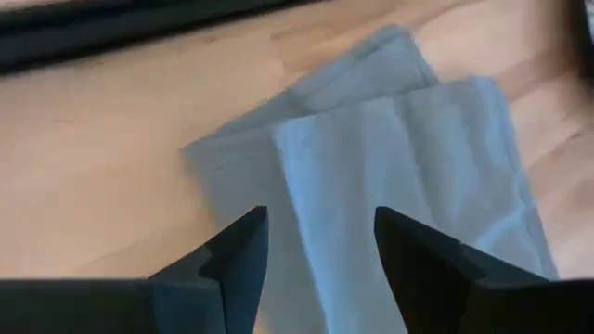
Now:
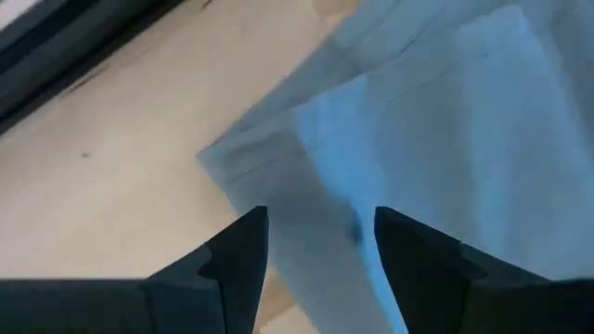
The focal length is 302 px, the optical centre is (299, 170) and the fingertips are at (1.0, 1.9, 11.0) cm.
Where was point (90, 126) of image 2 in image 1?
[82, 100]
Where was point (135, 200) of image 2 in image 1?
[111, 173]
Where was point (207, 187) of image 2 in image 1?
[182, 172]
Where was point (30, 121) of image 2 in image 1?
[18, 79]
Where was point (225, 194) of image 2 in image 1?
[199, 179]
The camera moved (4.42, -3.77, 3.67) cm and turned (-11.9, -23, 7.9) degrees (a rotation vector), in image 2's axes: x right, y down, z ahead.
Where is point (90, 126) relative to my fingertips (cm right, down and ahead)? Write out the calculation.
Match in image 1: (82, 100)
Lens distortion: small
Without the rotation = (82, 100) rotated by (11.9, 23, -7.9) degrees = (214, 68)
Shift in x = 214 - 90 = 124 px
Pixels from centre = 214 - 299 = -85 px
Depth = (focal length * move right - pixels from centre * move ahead) / shift = (302 * 4.42 - (-85) * 3.67) / 124 = (1334.84 - (-311.95)) / 124 = 1646.79 / 124 = 13.3 cm
Right of the camera: about -9.4 cm
Down from the camera: about -1.9 cm
From the fingertips = (right, down, depth) - fingertips = (-9.4, -1.9, 13.3) - (1.0, 1.9, 11.0) = (-10.4, -3.8, 2.3) cm
Is that point where the fingertips would close? no
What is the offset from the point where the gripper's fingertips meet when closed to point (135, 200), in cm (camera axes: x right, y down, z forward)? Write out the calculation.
Match in image 1: (111, 173)
Lens distortion: small
Without the rotation = (111, 173) rotated by (11.9, 23, -7.9) degrees = (248, 128)
Shift in x = 248 - 135 = 113 px
Pixels from centre = 248 - 299 = -51 px
Depth = (focal length * move right - pixels from centre * move ahead) / shift = (302 * 4.42 - (-51) * 3.67) / 113 = (1334.84 - (-187.17)) / 113 = 1522.01 / 113 = 13.5 cm
Right of the camera = (x - centre x) * depth / focal length = (135 - 299) * 13.5 / 302 = -7.3 cm
Down from the camera = (y - centre y) * depth / focal length = (200 - 170) * 13.5 / 302 = 1.3 cm
From the fingertips = (right, down, depth) - fingertips = (-7.3, 1.3, 13.5) - (1.0, 1.9, 11.0) = (-8.3, -0.6, 2.5) cm
Is that point where the fingertips would close? no
